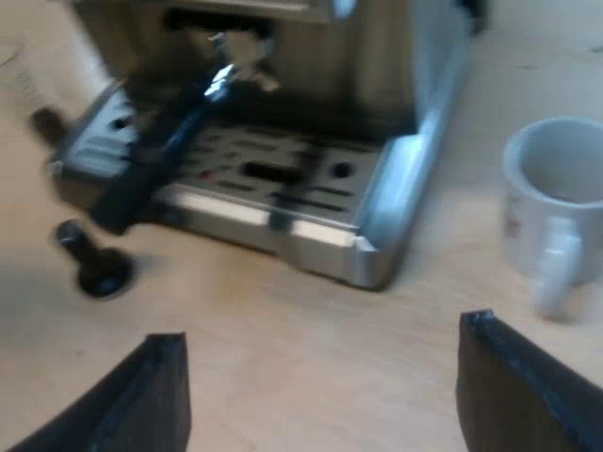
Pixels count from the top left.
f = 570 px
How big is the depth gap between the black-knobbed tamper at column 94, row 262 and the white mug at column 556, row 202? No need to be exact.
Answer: My estimate is 0.11 m.
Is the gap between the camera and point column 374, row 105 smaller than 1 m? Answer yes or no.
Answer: yes
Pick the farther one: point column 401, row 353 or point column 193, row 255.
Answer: That's point column 193, row 255.
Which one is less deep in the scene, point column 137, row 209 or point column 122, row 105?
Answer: Point column 137, row 209 is nearer.
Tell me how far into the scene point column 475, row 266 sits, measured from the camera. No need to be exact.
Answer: I'd estimate 0.45 m.
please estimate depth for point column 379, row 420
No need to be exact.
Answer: About 0.39 m from the camera.
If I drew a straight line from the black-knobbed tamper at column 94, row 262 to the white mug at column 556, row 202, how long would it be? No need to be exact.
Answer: Straight line: 0.35 m.
